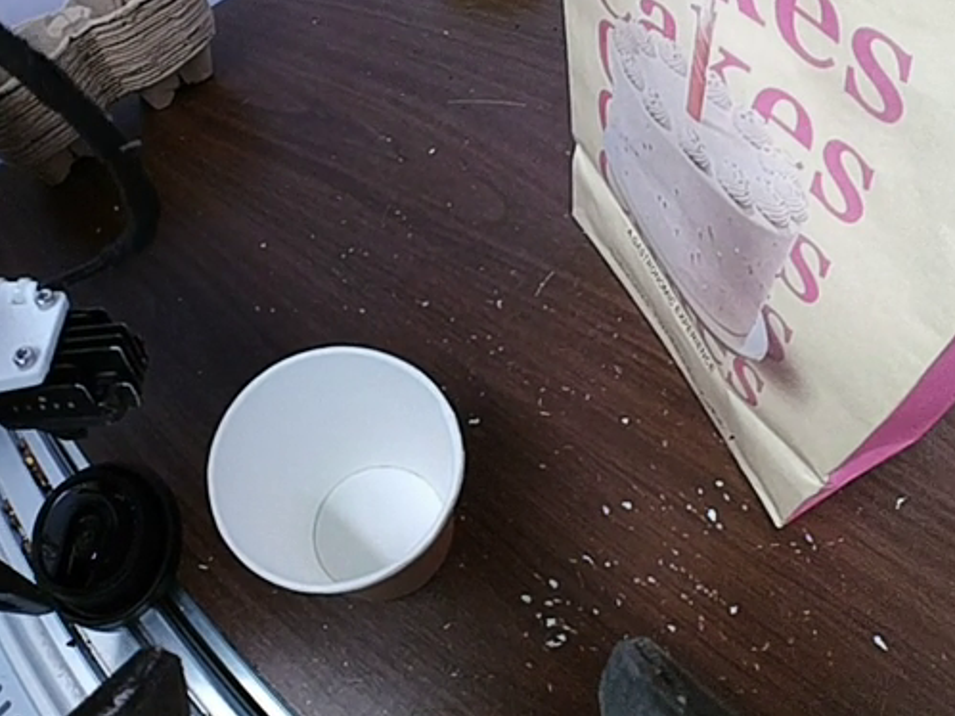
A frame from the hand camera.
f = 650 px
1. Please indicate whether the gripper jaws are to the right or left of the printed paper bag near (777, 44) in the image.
left
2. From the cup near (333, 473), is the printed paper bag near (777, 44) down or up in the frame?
up
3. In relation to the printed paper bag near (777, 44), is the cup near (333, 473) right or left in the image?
left
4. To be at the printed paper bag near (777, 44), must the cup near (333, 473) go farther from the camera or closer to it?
closer
